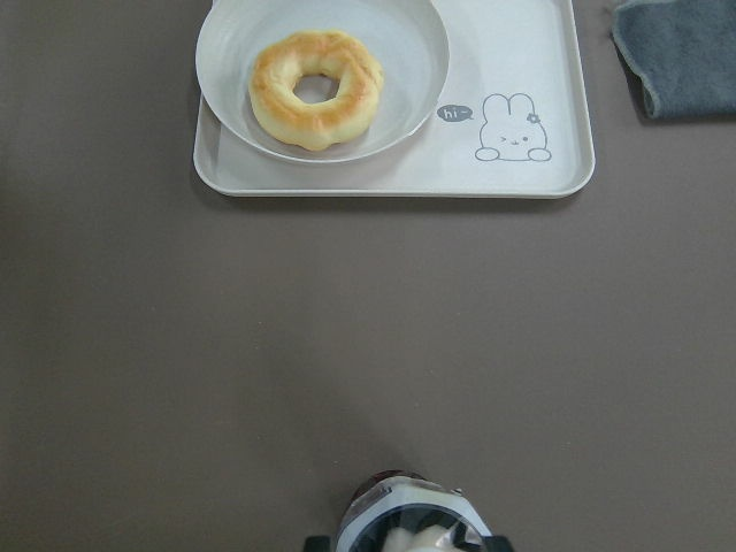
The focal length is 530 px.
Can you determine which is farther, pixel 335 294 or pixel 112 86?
pixel 112 86

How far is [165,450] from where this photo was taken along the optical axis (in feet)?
1.154

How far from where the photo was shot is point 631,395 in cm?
36.5

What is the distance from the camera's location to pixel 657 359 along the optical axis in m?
0.373

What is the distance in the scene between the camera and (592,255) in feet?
1.304

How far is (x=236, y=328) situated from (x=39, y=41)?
1.029 feet

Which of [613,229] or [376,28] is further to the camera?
[376,28]

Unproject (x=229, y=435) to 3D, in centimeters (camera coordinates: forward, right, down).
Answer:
(35.5, -9.2, 10.4)

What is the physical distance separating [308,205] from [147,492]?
0.226 meters

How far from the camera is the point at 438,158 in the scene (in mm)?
420

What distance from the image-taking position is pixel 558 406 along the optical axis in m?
0.362

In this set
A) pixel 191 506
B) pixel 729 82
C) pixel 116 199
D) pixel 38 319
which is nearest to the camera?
pixel 191 506

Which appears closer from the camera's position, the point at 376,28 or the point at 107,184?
the point at 107,184

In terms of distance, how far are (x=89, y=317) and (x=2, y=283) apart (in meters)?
0.072

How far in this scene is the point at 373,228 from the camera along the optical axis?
0.403 metres

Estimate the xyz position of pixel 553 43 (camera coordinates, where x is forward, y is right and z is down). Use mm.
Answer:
(457, 158, -202)

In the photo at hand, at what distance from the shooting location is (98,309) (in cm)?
38.2

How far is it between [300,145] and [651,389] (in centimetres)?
30.4

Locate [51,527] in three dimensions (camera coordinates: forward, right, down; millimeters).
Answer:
(336, -201, 157)

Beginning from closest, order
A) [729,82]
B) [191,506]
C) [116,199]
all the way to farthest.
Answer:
[191,506], [116,199], [729,82]

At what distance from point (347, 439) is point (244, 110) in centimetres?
26.5

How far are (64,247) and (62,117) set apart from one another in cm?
11.5

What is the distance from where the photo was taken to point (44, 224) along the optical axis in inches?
15.84
